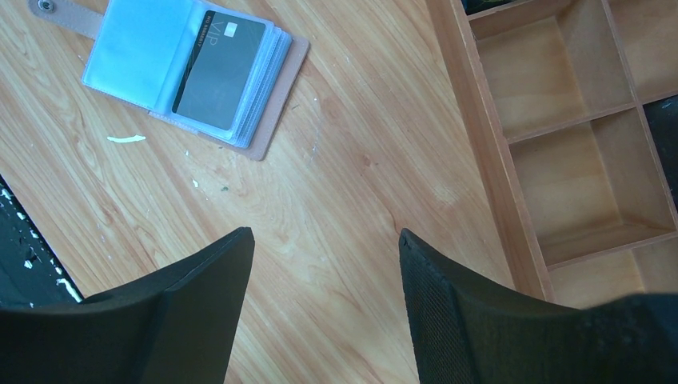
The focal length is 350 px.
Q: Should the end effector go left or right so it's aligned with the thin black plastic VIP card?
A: left
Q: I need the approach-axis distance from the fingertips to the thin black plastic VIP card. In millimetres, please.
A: approx. 167 millimeters
